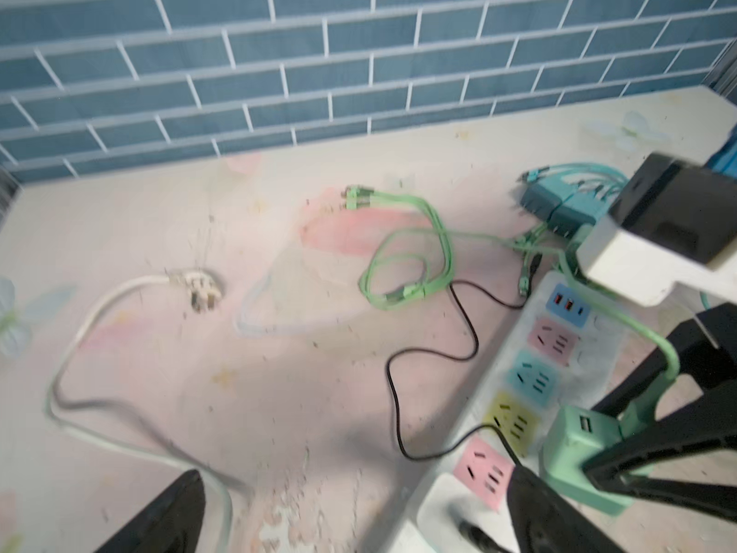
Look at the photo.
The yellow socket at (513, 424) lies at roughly 23.5cm from the camera.
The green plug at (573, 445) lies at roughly 16.4cm from the camera.
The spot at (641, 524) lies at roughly 22.7cm from the camera.
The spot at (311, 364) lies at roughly 28.9cm from the camera.
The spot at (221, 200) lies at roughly 41.8cm from the camera.
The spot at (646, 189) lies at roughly 11.8cm from the camera.
